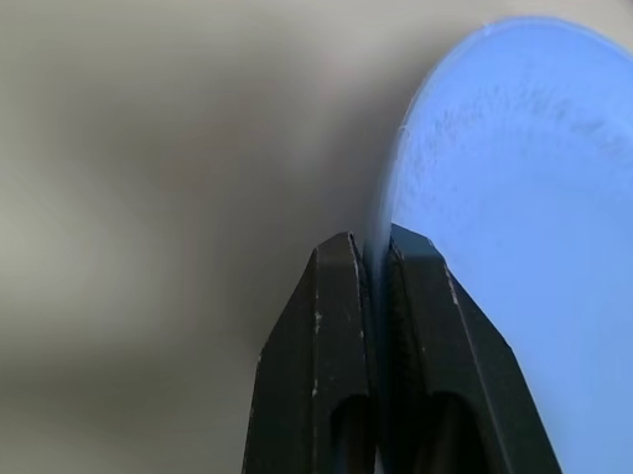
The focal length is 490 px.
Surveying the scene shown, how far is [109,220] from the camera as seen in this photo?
9.8 cm

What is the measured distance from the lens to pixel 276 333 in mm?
68

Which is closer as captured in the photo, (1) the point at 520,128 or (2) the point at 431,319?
(2) the point at 431,319

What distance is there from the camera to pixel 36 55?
9.9cm

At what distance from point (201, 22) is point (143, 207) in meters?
0.053

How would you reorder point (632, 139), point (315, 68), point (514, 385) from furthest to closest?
point (632, 139) → point (315, 68) → point (514, 385)

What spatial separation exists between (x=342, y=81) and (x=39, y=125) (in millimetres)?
80

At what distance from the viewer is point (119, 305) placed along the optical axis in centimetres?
9.4

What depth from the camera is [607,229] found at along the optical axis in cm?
17.6

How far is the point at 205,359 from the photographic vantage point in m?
0.095

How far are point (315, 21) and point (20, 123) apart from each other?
0.281 ft

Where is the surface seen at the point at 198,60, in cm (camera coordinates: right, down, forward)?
(-2.9, -4.4, 11.8)

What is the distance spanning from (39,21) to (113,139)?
1.17 inches

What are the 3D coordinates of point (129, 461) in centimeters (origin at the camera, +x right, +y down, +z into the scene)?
(-3.2, 3.8, 8.4)

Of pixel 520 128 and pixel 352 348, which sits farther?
pixel 520 128

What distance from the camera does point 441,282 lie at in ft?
0.242

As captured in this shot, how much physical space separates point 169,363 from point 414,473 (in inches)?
1.94

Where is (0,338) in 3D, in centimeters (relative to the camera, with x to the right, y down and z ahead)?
(-5.4, 1.7, 8.3)

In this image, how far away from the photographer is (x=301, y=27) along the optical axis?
0.138 meters

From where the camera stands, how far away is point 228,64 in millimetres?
122

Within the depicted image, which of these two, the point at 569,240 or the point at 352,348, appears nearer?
the point at 352,348

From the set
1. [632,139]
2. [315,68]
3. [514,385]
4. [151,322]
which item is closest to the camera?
[514,385]

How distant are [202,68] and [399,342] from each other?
0.084 m
